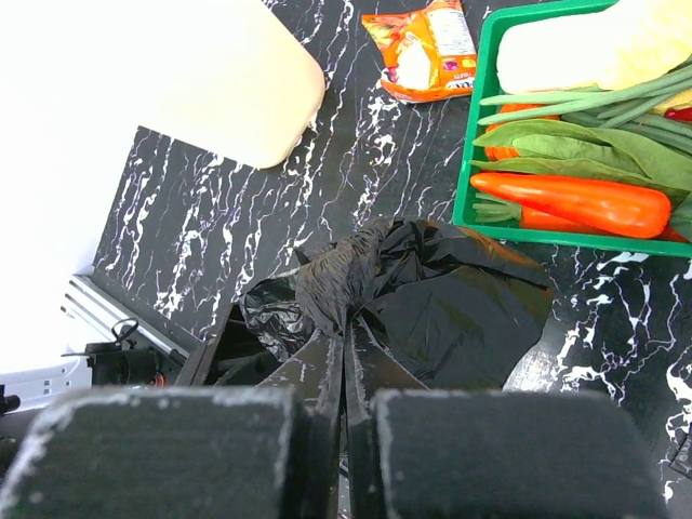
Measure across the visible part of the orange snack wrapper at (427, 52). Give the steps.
Actual span ≈ 11.5 cm
Opposite edges: (384, 62), (472, 42)
Span in pixels = √((472 − 384)² + (62 − 42)²) = 90 px
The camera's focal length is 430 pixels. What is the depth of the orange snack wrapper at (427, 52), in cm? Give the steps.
Distance from the camera = focal length × actual span / span in pixels = 430 × 11.5 / 90 = 54.9 cm
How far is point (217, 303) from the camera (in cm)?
67.9
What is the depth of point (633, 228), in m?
0.366
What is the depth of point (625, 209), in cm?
36.5
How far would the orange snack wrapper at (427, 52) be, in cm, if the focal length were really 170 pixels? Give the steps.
Distance from the camera = focal length × actual span / span in pixels = 170 × 11.5 / 90 = 21.7 cm
